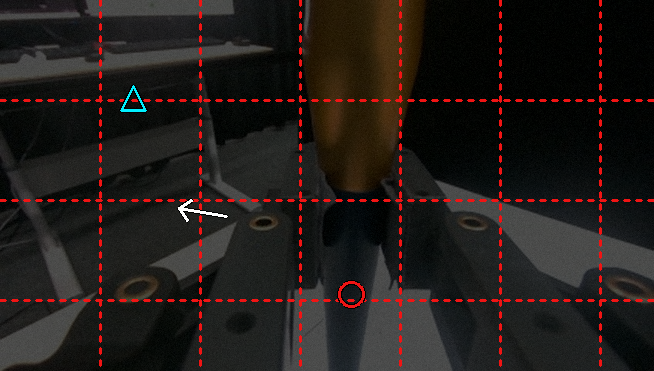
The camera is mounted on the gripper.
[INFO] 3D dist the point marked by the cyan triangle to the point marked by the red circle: 1.88 m
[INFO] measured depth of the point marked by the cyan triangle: 1.65 m
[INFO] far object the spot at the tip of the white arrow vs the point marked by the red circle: the spot at the tip of the white arrow
